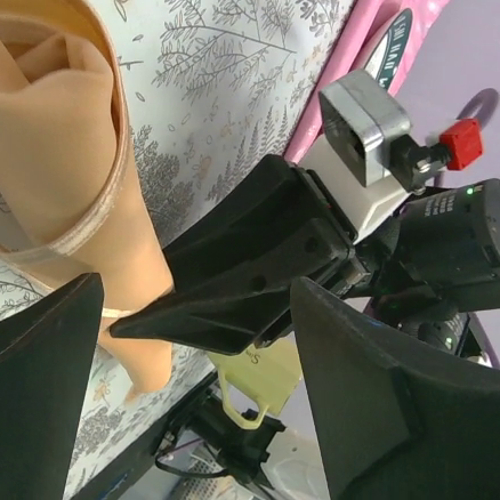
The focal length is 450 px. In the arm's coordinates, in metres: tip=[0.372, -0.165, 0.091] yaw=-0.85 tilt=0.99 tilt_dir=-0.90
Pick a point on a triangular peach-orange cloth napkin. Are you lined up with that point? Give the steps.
Triangular peach-orange cloth napkin: at (33, 25)
Going straight down, the gripper lands at: (121, 241)
Gap right in the picture ≈ 0.009 m (as if seen from straight overhead; perspective puts the point's pixel left of the landing spot)
Gap up in the picture ≈ 0.069 m
Picture right, in the arm's axes = (cos(yaw), sin(yaw)) = (cos(-0.85), sin(-0.85)) = (0.660, -0.751)
Picture up, in the arm's axes = (-sin(yaw), cos(yaw)) = (0.751, 0.660)
Move = gap right × picture right + gap up × picture up = 0.009 × (0.660, -0.751) + 0.069 × (0.751, 0.660) = (0.058, 0.039) m
New position = tip + move = (0.372, -0.165) + (0.058, 0.039) = (0.430, -0.126) m
Length of the move = √(0.058² + 0.039²) = 0.070 m
Lined up (within 0.02 m)? 0.070 ≥ 0.02, so no
